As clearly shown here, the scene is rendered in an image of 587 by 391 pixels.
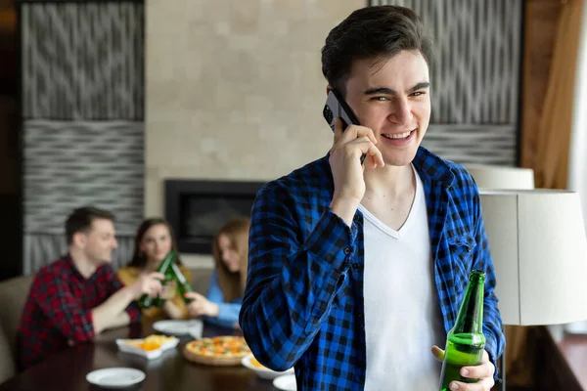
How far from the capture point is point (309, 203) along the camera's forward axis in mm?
1122

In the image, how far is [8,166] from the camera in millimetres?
5527

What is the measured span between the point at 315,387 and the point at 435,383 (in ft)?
0.69

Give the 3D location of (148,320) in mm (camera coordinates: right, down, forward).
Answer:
(-685, 588, 3252)

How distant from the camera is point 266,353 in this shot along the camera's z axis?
998 millimetres

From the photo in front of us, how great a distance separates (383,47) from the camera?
42.7 inches

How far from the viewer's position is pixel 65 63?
17.7 feet

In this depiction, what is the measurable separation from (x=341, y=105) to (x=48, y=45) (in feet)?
15.8

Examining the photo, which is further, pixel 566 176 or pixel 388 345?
pixel 566 176

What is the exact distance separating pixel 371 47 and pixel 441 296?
16.9 inches

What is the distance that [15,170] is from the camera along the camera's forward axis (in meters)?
5.52

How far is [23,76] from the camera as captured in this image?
17.9ft

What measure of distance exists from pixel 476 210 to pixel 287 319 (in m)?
0.50

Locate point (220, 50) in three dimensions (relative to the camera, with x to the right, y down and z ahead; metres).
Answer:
(-0.52, -1.03, 4.91)

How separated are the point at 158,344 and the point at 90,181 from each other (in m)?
3.17

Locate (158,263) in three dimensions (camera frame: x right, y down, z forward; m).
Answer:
(-0.70, 0.35, 3.58)

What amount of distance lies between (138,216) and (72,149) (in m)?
0.75

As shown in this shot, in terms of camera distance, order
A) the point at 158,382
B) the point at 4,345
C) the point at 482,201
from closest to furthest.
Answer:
the point at 482,201, the point at 158,382, the point at 4,345

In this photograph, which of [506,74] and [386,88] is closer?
[386,88]

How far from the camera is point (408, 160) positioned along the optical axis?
113 centimetres

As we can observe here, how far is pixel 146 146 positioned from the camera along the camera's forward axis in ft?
16.6

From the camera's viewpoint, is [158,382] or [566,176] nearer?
[158,382]

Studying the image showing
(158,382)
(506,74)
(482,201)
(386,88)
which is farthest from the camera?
(506,74)
